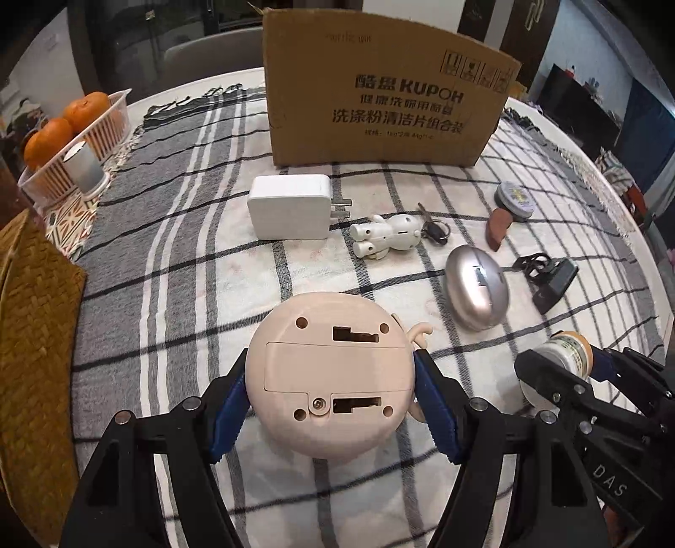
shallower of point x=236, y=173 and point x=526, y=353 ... Point x=526, y=353
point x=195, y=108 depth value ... 31 centimetres
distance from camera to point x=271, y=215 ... 16 centimetres
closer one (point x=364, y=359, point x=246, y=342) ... Point x=364, y=359
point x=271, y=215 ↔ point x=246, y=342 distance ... 8 centimetres
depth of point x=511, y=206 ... 22 centimetres
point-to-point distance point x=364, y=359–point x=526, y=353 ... 10 centimetres
